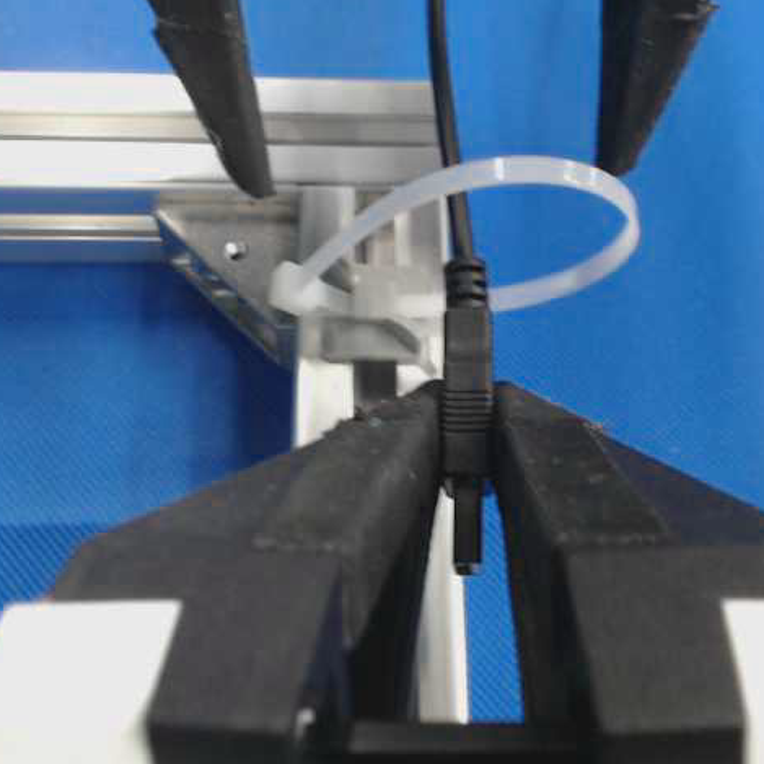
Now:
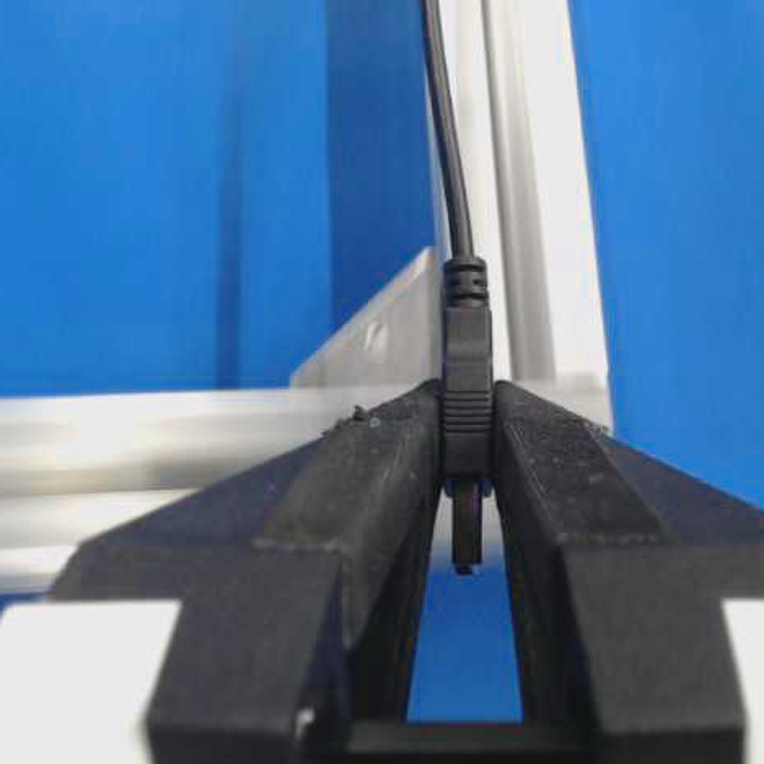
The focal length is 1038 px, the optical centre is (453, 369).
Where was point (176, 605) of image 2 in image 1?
on the gripper
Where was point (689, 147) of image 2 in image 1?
out of view
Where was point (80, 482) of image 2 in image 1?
out of view
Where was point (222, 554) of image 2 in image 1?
on the gripper
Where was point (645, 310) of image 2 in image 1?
out of view
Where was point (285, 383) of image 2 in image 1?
out of view
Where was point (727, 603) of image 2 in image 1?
on the gripper
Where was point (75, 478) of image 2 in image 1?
out of view
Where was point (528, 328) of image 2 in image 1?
out of view
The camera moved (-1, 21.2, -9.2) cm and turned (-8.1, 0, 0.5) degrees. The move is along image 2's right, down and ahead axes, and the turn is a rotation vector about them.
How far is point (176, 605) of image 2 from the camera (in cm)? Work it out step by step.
Same point in image 1: it moves with the camera, so can't triangulate
Depth: about 6.8 cm
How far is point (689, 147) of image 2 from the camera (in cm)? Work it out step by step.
Same point in image 1: out of view, so can't triangulate
Depth: about 23.3 cm
